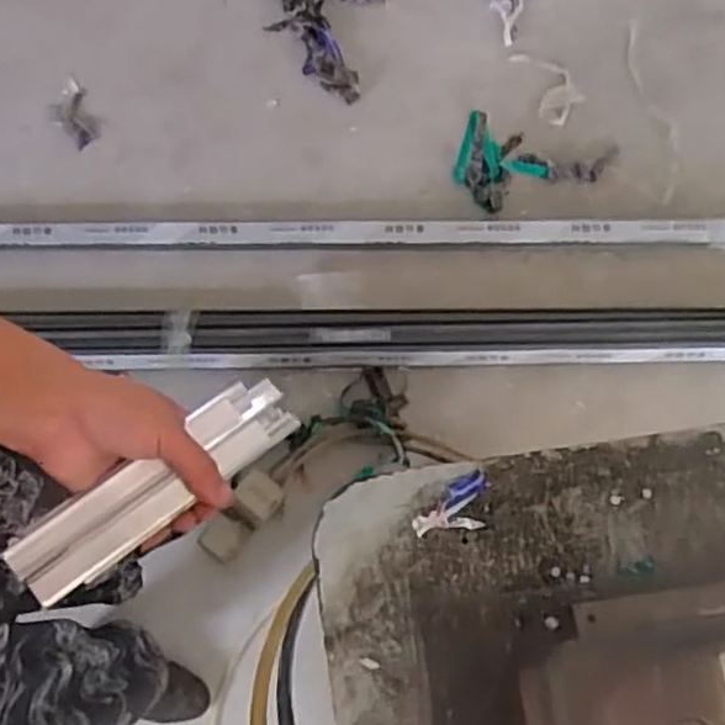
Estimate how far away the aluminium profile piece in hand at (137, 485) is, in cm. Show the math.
Endpoints: (20, 583), (278, 389)
Physical size: about 20.1 cm
Size in pixels = sqrt((278 - 20)^2 + (583 - 389)^2) = 323 px
Focal length: about 800 px
Distance = focal length * physical size / size in pixels = 800 * 20.1 / 323 = 49.8 cm
